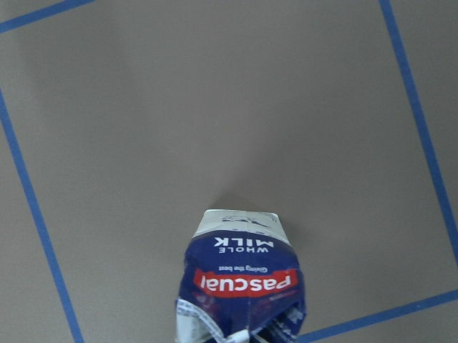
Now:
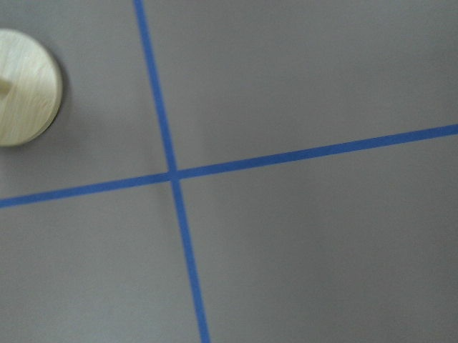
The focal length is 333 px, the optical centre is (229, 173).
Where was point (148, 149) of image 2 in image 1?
out of view
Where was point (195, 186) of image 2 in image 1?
[1, 42]
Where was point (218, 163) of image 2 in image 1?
[21, 16]
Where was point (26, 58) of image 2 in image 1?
out of view
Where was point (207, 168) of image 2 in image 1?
[11, 22]
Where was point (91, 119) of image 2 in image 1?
out of view
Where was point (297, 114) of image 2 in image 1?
out of view
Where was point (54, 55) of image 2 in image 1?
out of view
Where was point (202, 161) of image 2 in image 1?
[5, 16]
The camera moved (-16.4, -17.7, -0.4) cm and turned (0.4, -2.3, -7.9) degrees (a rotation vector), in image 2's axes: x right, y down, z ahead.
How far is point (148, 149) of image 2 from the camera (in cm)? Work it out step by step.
Same point in image 1: out of view, so can't triangulate
Depth by eye ~ 35.8 cm
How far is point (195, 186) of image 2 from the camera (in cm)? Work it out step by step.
Same point in image 1: (1, 42)
Lens distortion: small
Without the rotation = (1, 42) rotated by (-0.4, 2.3, 7.9) degrees = (40, 20)
Disparity in y = 20 - 186 = -166 px
Pixels from centre = 20 - 173 = -153 px
Depth = (focal length * move down - pixels from centre * move ahead) / disparity = (333 * (-17.7) - (-153) * (-0.4)) / (-166) = (-5894.1 - 61.2) / (-166) = -5955.3 / (-166) = 35.9 cm
